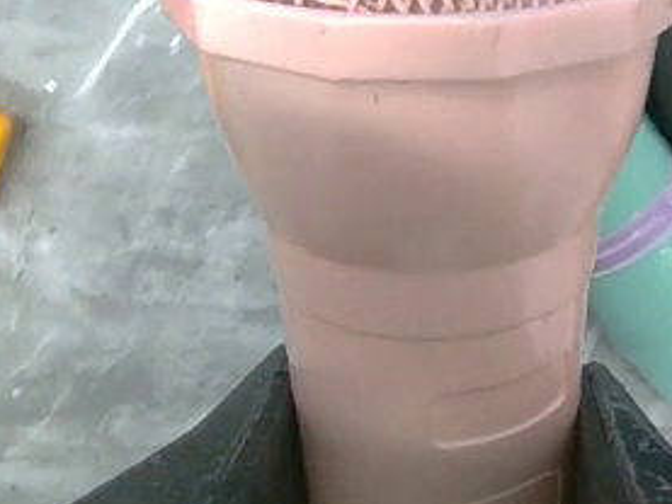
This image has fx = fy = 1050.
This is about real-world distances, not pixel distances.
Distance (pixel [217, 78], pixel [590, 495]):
6.1 centimetres.
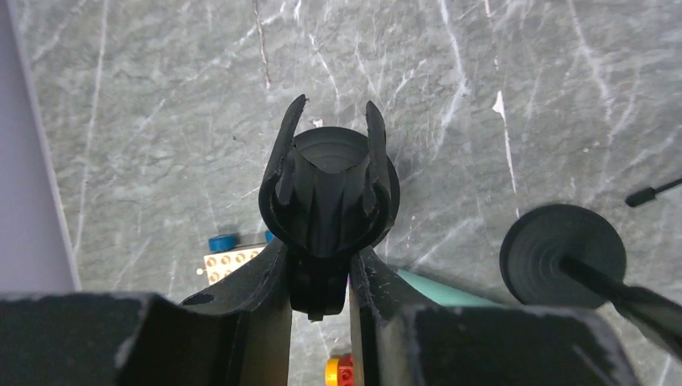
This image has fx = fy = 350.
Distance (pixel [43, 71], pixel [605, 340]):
54.2 centimetres.
